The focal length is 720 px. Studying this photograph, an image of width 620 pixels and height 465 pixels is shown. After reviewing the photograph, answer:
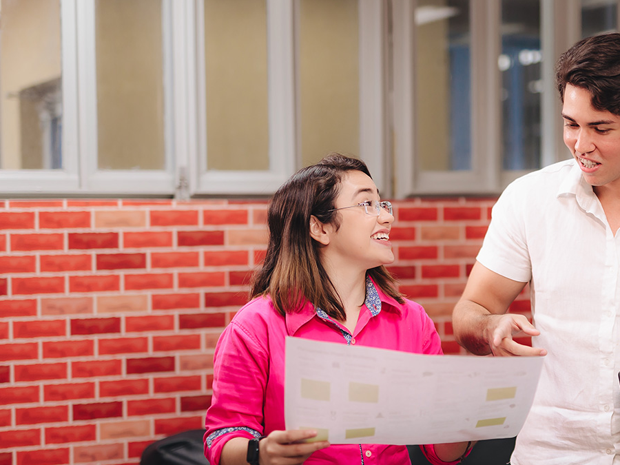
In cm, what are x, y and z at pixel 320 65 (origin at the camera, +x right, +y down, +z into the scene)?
(5, -69, 301)

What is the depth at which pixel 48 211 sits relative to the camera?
2.64 metres

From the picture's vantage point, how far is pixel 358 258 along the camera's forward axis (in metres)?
1.55

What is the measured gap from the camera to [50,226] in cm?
265

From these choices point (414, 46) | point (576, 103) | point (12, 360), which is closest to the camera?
point (576, 103)

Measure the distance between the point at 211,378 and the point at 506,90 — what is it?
72.0 inches

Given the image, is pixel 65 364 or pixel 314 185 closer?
pixel 314 185

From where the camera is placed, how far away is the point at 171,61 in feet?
9.23

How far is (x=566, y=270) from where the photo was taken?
5.07 feet

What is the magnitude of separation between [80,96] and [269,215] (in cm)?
138

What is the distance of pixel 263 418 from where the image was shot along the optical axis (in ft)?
4.74

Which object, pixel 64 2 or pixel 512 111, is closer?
pixel 64 2

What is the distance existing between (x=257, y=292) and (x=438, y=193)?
65.9 inches

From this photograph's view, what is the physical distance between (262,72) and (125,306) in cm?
106

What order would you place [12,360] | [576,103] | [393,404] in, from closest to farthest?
[393,404] → [576,103] → [12,360]

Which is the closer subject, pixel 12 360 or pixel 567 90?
pixel 567 90

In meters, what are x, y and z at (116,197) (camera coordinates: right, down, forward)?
(-0.72, -0.13, 2.76)

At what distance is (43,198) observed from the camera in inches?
105

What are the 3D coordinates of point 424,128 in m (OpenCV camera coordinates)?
(0.50, -0.46, 3.15)

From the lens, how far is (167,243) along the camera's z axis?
278 centimetres

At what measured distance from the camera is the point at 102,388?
270 cm

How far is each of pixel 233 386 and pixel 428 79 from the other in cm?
212

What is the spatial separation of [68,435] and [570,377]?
6.17 ft
